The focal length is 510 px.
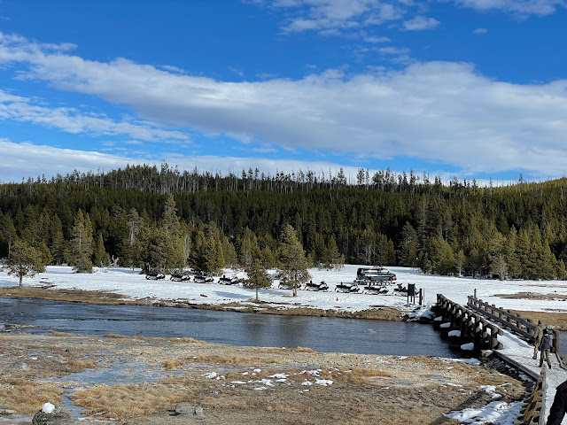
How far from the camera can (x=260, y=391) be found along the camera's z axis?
18266 mm

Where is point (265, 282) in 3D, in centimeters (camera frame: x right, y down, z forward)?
(-229, 890, 6431)

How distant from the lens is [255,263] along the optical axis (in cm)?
6419

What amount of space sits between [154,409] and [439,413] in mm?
8840

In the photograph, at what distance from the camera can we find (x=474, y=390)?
1919cm

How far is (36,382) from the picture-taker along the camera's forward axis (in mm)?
18094

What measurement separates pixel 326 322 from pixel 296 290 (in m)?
19.9

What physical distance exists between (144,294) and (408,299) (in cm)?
3451

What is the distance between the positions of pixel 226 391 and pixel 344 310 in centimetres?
3881

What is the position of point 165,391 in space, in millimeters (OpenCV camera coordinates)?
(-4127, 6260, 17766)

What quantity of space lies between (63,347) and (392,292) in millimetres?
52793

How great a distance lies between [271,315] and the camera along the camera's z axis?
178 feet

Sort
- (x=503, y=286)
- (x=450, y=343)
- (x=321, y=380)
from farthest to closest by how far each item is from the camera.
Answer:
(x=503, y=286), (x=450, y=343), (x=321, y=380)

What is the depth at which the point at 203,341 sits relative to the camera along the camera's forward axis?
34.2 metres

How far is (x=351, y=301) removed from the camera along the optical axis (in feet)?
204

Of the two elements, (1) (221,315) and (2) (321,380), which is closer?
(2) (321,380)

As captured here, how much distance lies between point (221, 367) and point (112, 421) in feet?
28.7

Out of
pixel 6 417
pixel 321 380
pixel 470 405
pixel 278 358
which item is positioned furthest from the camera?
pixel 278 358

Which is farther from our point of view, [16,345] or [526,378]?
[16,345]

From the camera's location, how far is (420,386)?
19609mm

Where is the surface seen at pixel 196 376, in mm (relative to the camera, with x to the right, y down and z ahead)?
(-3535, 6658, 20625)

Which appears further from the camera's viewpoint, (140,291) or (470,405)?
(140,291)

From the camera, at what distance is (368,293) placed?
70.8 m
